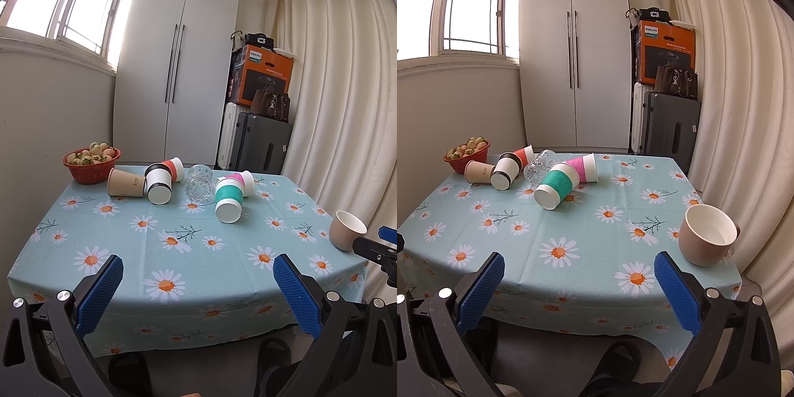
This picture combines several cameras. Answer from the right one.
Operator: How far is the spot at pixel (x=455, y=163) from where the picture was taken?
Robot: 47.7 cm
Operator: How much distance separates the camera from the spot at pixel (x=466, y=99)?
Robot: 81.0 cm
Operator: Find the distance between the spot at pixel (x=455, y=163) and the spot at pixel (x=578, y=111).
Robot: 132.0 cm
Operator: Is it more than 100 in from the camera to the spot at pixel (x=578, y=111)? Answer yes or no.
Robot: no
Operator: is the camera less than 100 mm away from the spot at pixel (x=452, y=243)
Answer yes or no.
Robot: no
